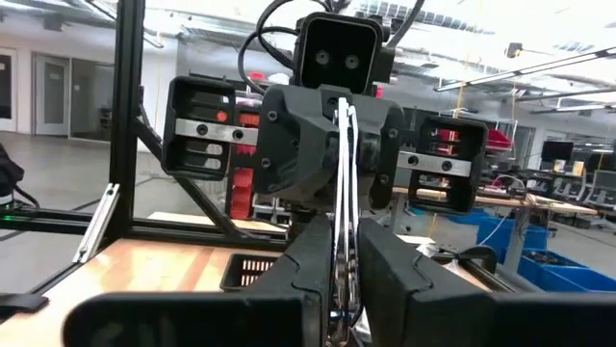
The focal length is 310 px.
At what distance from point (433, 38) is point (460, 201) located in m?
4.901

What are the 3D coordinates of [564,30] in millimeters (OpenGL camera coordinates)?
(3264, 1845, -3924)

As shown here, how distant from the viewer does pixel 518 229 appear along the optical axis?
267.0cm

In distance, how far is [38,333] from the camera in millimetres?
335

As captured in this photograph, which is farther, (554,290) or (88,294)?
(554,290)

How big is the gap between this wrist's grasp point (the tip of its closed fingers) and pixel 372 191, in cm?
5.9

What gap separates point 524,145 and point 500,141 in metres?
1.353

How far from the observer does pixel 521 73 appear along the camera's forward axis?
4710mm

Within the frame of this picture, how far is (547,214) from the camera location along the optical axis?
267.5 centimetres

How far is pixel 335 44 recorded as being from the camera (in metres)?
0.190

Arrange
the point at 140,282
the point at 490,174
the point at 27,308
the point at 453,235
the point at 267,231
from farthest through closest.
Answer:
the point at 453,235
the point at 490,174
the point at 267,231
the point at 140,282
the point at 27,308

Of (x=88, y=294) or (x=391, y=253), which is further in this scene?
(x=88, y=294)

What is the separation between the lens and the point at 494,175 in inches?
111.74

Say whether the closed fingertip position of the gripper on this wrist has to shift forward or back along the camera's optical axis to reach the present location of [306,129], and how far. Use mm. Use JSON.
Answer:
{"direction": "forward", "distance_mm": 19}

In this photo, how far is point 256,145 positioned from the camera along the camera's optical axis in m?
0.164

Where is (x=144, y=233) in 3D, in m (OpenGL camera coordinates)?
(-0.325, -0.116, -0.606)

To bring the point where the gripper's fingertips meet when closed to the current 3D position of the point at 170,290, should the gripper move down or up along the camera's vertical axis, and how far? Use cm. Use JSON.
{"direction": "down", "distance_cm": 15.1}

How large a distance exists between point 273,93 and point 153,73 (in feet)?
17.309

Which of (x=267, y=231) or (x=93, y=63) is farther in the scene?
(x=93, y=63)

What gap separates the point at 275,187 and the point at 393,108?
0.239 feet

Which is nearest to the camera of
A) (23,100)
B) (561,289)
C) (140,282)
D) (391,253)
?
(391,253)

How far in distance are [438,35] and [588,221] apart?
11.391 ft

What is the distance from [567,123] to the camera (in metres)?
5.058

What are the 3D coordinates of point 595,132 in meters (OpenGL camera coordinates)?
(4.750, 0.698, -5.093)

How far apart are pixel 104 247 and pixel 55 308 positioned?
0.623ft

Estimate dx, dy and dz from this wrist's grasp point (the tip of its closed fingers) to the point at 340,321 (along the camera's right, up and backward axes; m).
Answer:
(-0.003, -0.020, 0.029)

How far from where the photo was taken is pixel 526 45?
433.5 cm
